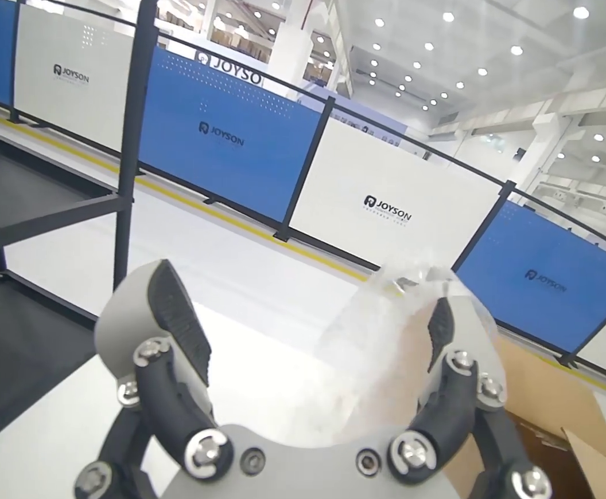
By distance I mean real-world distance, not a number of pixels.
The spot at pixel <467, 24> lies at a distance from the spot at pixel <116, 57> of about 4.97 meters.
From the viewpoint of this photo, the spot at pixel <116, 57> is 2.20 meters away.
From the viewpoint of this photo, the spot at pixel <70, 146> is 2.46 meters away.
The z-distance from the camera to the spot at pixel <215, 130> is 2.30 meters.
